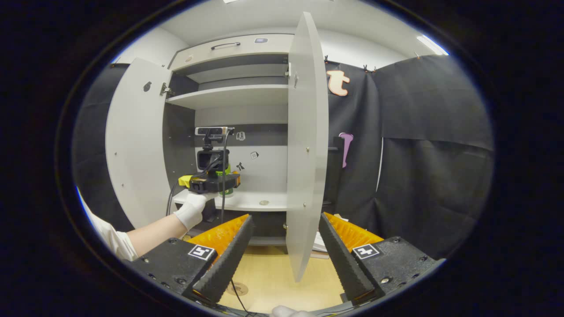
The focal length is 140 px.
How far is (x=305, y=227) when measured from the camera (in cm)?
21.0

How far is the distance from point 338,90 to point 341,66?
30.9cm

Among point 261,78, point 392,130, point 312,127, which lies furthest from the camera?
point 392,130

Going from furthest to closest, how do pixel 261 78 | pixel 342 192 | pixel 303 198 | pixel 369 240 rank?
1. pixel 342 192
2. pixel 261 78
3. pixel 303 198
4. pixel 369 240

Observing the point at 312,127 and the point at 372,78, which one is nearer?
the point at 312,127

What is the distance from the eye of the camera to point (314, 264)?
460 mm

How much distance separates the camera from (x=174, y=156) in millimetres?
431

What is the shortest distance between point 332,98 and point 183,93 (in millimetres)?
947

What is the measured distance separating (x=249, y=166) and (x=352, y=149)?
0.76m

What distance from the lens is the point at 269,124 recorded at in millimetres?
598

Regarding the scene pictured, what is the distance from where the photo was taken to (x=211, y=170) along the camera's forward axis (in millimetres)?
312

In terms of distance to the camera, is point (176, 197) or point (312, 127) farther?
point (176, 197)

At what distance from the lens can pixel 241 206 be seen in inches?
16.70

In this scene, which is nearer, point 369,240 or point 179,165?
point 369,240

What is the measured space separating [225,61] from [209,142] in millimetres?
385

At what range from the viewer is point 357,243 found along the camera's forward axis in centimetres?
7.7

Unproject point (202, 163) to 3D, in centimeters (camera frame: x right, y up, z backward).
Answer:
(-19.6, -0.4, -30.7)

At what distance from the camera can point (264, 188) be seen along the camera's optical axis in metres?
0.60

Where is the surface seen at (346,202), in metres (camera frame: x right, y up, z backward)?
(0.531, -0.386, -1.039)

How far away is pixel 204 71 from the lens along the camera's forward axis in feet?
1.37

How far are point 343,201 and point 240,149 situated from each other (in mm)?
917

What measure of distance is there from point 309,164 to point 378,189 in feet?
3.65

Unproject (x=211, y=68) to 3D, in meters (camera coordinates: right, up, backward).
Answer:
(-0.295, 0.438, -0.401)
